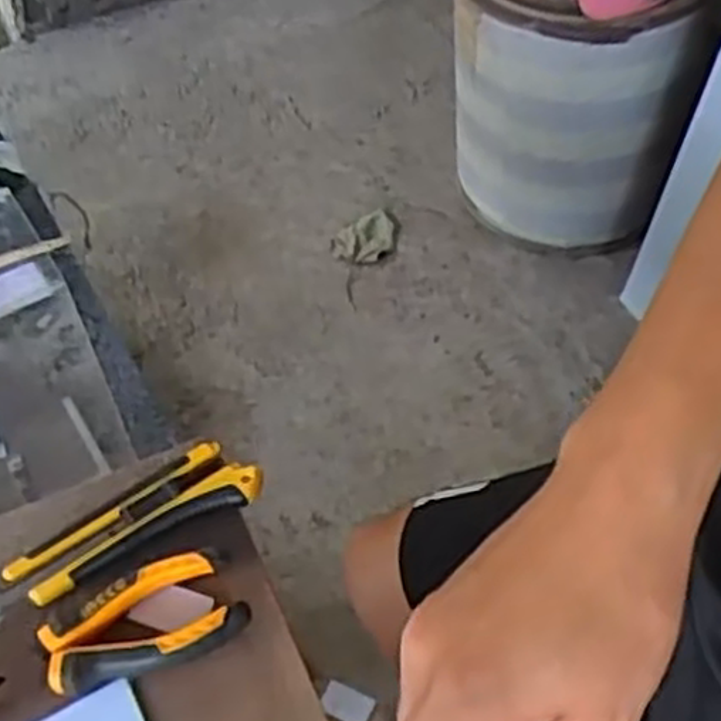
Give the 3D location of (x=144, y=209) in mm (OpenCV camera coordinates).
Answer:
(-387, -271, 1821)

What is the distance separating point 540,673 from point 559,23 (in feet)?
4.056

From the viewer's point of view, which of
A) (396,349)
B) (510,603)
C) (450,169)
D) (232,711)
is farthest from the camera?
(450,169)

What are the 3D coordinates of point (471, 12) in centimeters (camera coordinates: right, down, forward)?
(16.2, -50.8, 145.4)

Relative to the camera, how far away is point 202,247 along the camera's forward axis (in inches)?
69.05

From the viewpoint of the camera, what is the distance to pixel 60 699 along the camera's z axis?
0.492 m

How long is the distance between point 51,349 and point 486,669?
16.99 inches

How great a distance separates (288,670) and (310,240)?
131.2 centimetres

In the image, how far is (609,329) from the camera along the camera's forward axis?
1597 millimetres

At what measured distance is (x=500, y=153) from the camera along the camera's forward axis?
160.9 cm

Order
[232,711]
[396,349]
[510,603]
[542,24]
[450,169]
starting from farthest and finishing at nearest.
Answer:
1. [450,169]
2. [396,349]
3. [542,24]
4. [232,711]
5. [510,603]

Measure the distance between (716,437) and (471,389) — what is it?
119.9cm

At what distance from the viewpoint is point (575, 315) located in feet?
5.290

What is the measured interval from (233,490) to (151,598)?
68 millimetres

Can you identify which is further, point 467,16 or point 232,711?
point 467,16

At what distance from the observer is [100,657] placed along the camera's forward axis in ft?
1.623

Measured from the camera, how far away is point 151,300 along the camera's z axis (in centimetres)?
167.5

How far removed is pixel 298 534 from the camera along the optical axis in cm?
140.4

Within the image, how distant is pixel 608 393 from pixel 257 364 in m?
1.228

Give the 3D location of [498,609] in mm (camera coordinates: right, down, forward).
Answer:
(45, 80, 332)

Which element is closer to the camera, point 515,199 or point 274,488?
point 274,488

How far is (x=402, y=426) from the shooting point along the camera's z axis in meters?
1.505

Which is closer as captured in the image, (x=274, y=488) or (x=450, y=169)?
(x=274, y=488)
